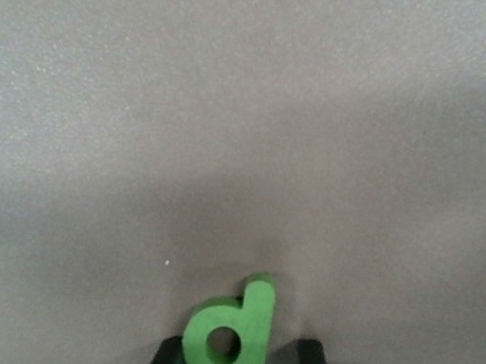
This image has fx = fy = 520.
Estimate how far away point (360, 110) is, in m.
0.142
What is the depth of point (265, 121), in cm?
14.3
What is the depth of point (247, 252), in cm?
14.9
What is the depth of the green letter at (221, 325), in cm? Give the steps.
Physical size ≈ 2.3 cm
Endpoints: (190, 321), (270, 333)
Size in pixels = √((270 - 190)² + (333 - 321)²) = 81 px
Depth = focal length × physical size / size in pixels = 520 × 2.3 / 81 = 14.8 cm
